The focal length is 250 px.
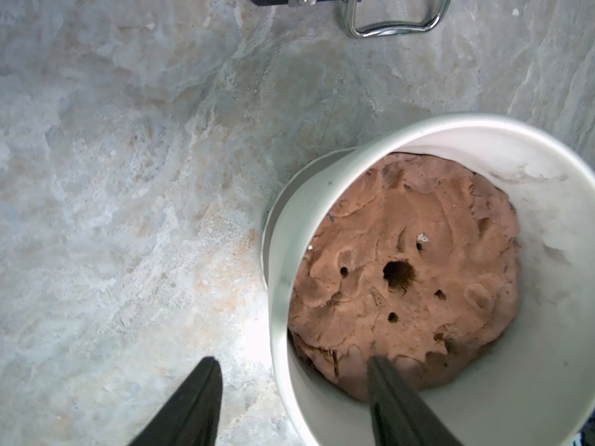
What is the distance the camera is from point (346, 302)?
0.17 metres

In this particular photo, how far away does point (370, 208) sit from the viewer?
172mm

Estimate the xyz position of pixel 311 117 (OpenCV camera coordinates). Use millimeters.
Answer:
(15, -108, 274)

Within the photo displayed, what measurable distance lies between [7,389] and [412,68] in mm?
545

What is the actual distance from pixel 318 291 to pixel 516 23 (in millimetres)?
380

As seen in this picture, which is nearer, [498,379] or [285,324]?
[285,324]

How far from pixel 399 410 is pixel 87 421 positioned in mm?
365

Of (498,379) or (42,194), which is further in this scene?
(42,194)

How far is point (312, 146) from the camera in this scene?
27.7 cm

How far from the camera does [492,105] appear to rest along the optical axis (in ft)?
0.99

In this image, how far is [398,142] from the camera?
0.11 meters

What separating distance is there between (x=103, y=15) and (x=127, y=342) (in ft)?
1.02

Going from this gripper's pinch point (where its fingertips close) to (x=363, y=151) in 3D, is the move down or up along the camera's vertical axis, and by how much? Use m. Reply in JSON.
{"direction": "up", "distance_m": 0.082}

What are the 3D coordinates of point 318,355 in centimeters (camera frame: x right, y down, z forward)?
(1.5, 8.6, 17.2)

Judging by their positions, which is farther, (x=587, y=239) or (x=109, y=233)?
(x=109, y=233)

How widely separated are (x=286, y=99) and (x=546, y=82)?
32.1cm

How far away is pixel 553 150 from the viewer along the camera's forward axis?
128mm

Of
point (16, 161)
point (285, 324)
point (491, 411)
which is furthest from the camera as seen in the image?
point (16, 161)

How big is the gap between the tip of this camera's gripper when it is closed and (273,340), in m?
0.02

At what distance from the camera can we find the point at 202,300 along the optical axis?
276 millimetres

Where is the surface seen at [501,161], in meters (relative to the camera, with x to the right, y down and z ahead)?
(0.126, -0.036, 0.156)

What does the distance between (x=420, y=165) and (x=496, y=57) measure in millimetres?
242

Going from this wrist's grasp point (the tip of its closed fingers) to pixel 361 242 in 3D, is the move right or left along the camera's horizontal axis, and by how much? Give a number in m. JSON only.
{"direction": "right", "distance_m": 0.045}

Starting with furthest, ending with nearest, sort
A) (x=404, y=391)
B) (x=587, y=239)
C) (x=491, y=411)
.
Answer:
(x=491, y=411) > (x=587, y=239) > (x=404, y=391)

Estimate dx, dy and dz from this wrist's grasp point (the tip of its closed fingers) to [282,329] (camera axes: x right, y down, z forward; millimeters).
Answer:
(-6, -8, 14)

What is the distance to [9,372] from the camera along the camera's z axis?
25.6cm

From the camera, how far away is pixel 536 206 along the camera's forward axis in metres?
0.16
